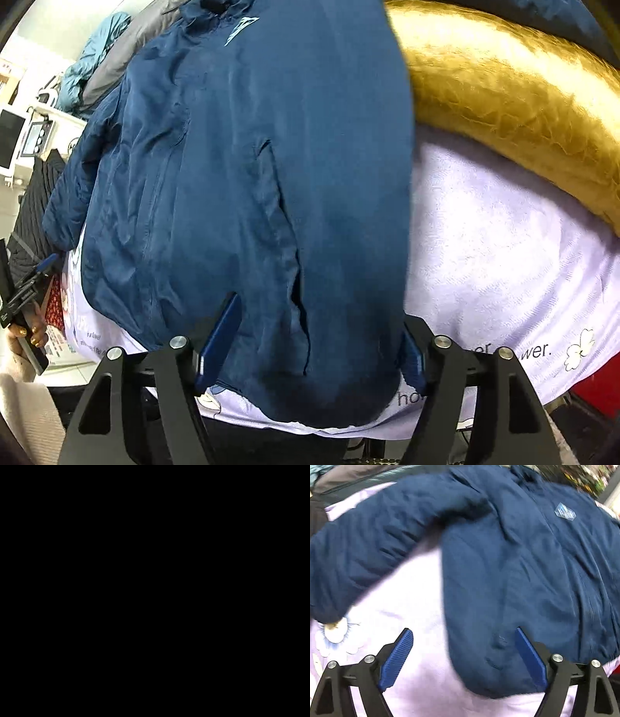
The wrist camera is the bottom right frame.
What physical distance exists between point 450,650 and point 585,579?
0.277m

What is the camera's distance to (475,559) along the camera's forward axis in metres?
0.211

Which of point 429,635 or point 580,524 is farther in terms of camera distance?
point 580,524

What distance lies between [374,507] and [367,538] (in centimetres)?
6.0

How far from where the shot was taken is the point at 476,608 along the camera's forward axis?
18.6 cm

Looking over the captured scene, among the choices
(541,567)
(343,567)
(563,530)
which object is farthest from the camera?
(563,530)

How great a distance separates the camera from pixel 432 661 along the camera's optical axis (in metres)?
0.189

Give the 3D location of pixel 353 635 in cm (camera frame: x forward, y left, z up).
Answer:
(18.5, 17.9, -7.3)

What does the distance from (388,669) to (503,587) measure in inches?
6.67

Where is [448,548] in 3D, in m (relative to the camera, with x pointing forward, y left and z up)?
(0.217, 0.025, 0.064)

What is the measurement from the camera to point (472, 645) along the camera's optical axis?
173mm

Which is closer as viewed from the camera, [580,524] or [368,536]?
[368,536]

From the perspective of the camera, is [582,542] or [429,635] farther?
[582,542]

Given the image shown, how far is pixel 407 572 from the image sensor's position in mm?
232

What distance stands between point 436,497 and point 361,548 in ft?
0.455

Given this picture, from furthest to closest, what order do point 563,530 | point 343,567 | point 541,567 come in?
1. point 563,530
2. point 541,567
3. point 343,567

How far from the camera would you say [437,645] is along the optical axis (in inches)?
7.79

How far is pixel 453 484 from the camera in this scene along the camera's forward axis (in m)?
0.217

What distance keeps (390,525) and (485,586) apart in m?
0.166

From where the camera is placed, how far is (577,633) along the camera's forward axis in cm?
18.3

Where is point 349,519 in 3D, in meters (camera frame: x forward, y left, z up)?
(0.167, 0.189, 0.114)

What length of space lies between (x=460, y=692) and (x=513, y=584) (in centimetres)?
17.1

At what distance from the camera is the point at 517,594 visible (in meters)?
0.198
